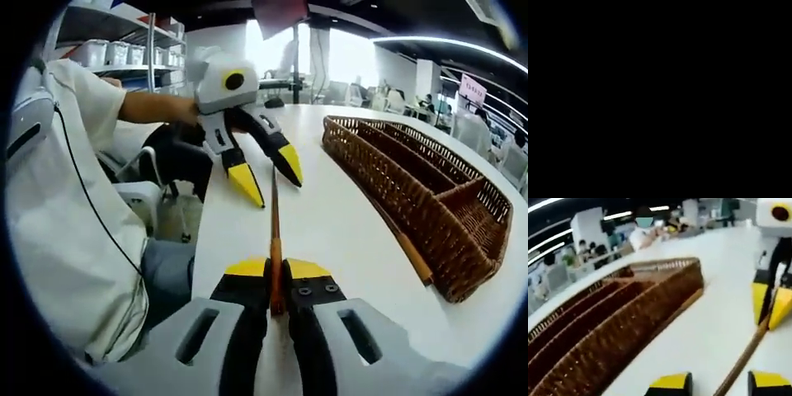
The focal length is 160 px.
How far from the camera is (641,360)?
167 millimetres

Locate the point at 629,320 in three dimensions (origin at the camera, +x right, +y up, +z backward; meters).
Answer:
(-0.037, -0.027, -0.185)

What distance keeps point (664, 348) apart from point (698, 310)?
0.261ft

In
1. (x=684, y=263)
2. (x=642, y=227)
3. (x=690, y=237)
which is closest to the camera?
(x=684, y=263)

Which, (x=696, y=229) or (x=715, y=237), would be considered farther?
(x=696, y=229)

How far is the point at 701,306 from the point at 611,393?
0.548 ft

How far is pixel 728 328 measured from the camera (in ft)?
0.54

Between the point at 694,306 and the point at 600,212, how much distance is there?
4557 millimetres

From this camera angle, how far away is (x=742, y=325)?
160 millimetres

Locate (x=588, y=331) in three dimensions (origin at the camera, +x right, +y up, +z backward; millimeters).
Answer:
(-117, -51, -230)

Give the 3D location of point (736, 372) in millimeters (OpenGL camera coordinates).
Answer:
(60, -64, -111)

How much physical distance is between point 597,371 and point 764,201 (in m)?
0.27

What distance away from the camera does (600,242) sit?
3.83 metres

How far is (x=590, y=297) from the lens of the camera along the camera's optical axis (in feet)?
1.01

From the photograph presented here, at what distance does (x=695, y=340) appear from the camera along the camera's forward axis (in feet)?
0.55

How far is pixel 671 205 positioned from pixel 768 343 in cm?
522.7

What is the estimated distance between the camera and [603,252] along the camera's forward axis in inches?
126.31

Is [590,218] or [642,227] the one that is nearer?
[642,227]

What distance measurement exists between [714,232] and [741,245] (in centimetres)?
77.9

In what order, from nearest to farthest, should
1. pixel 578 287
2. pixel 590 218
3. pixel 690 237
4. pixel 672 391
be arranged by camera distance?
pixel 672 391
pixel 578 287
pixel 690 237
pixel 590 218

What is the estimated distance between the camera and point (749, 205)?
3.68 metres

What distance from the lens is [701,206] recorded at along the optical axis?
14.365 ft
